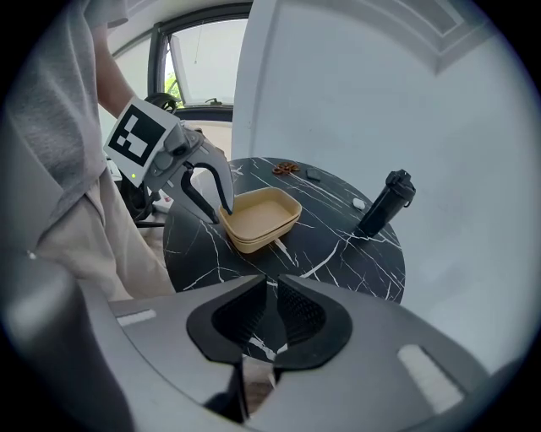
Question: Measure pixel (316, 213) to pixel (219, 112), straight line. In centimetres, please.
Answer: Roughly 104.8 centimetres in a straight line.

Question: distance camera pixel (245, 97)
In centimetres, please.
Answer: Somewhere near 48.6 centimetres.

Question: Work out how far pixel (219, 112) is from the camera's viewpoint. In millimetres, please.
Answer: I'd say 796 millimetres.

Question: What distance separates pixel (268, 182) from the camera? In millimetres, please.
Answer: About 483 millimetres from the camera.

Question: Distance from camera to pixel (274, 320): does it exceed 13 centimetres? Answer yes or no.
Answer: Yes.

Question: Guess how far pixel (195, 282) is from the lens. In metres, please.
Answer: Looks like 0.190 metres.

